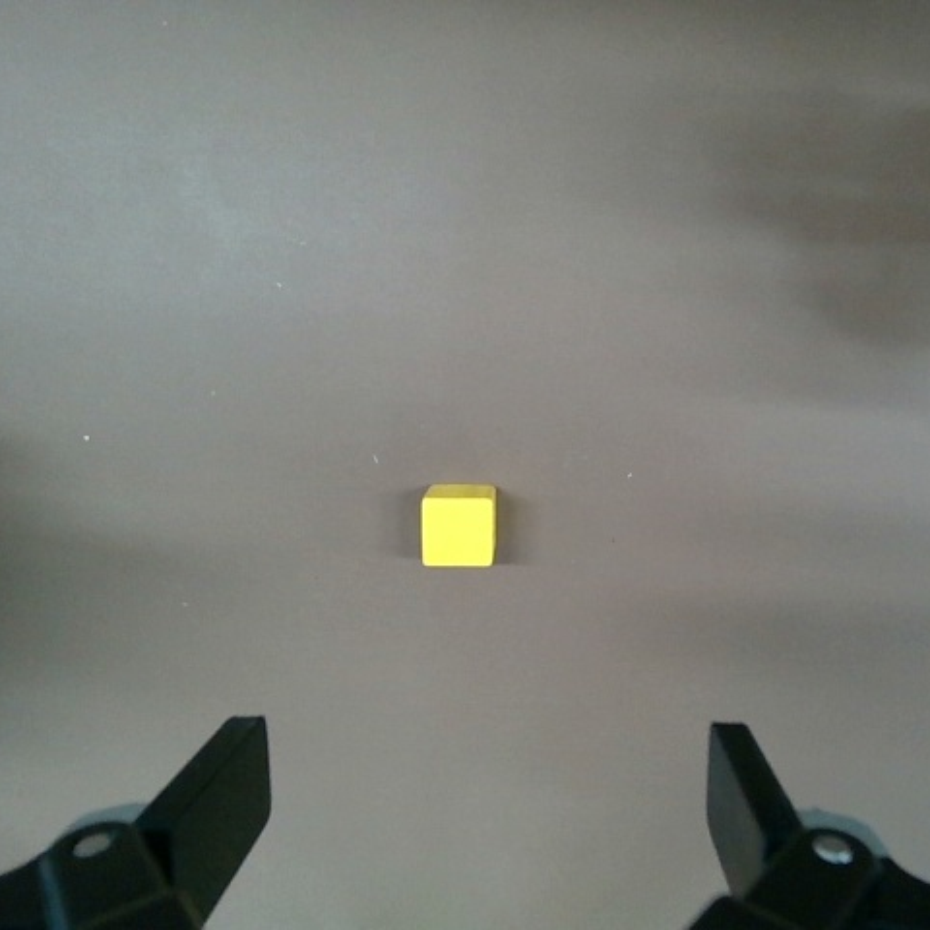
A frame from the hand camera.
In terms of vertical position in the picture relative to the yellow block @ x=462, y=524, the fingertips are further down.
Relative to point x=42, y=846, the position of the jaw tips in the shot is higher.
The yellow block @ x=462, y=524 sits 36.2 centimeters from the gripper's fingertips.
